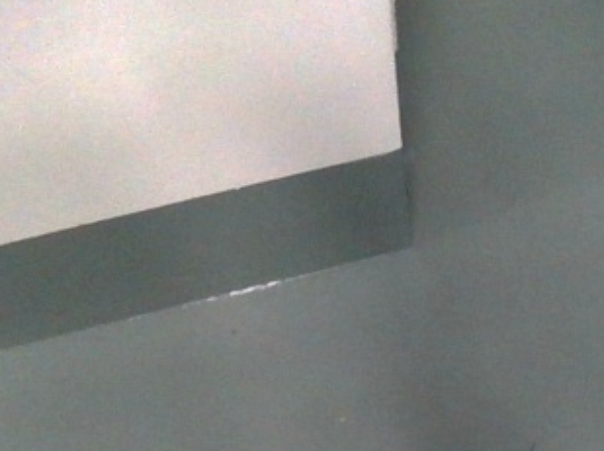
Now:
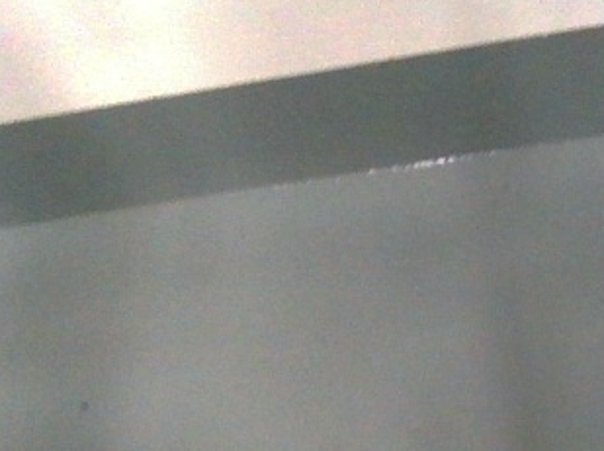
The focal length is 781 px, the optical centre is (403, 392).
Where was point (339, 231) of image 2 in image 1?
[57, 397]
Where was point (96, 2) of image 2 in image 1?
out of view
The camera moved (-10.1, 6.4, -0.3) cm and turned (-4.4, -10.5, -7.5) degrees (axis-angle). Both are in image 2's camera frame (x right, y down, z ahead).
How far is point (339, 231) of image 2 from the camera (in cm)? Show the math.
Same point in image 1: (57, 397)
Lens distortion: small
Without the rotation = (57, 397) rotated by (4.4, 10.5, 7.5) degrees = (222, 305)
Shift in x = 222 − 339 = -117 px
Pixels from centre = 222 − 403 = -181 px
Depth = (focal length × move right − pixels from centre × move ahead) / shift = (781 × (-10.1) − (-181) × (-0.3)) / (-117) = (-7888.1 − 54.3) / (-117) = -7942.4 / (-117) = 67.9 cm
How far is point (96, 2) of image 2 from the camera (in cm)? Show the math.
Same point in image 1: out of view, so can't triangulate
Depth by eye ≈ 52.9 cm
